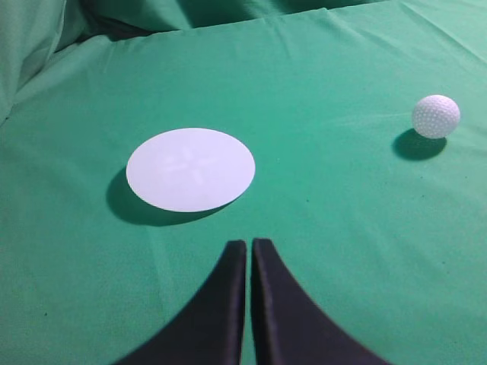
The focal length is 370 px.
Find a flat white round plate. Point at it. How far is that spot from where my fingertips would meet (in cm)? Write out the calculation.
Where the fingertips would meet: pixel (250, 268), depth: about 12.0 cm
Flat white round plate: pixel (190, 169), depth: about 34.6 cm
Forward = object depth - fingertip depth = 34.6 - 12.0 = 22.6 cm
Right of the fingertips: about -5.1 cm
Down from the fingertips: about -3.2 cm
Total distance = sqrt(forward^2 + right^2 + down^2) = sqrt(22.6^2 + (-5.1)^2 + (-3.2)^2) = 23.4 cm
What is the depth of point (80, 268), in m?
0.28
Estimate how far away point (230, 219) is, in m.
0.30
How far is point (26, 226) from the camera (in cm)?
31.8
